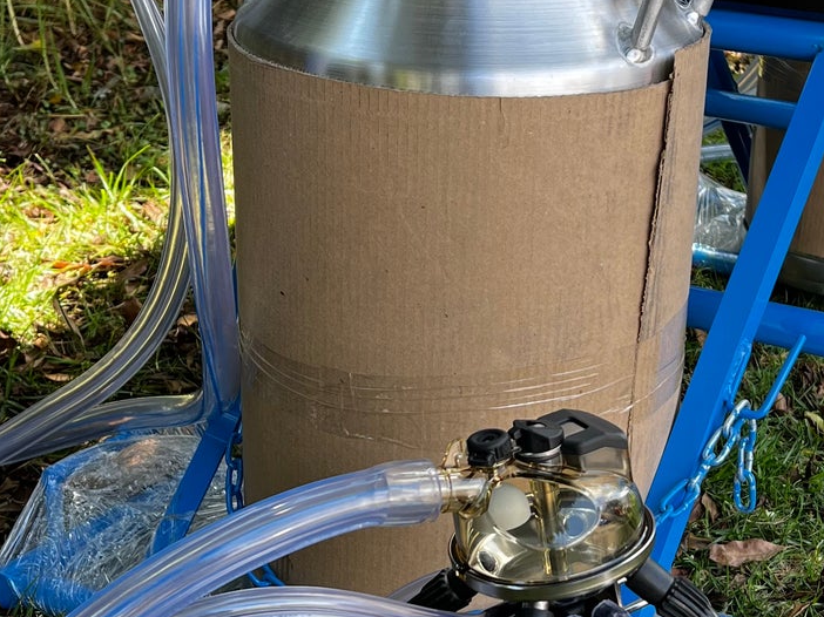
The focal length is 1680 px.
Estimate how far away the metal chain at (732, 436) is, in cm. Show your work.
Endpoints: (805, 342), (687, 508)
Physical size: about 24.3 cm
Apparent size = sqrt((805 - 687)^2 + (508 - 342)^2) = 204 px
Distance = focal length * physical size / apparent size = 1680 * 24.3 / 204 = 200.1 cm
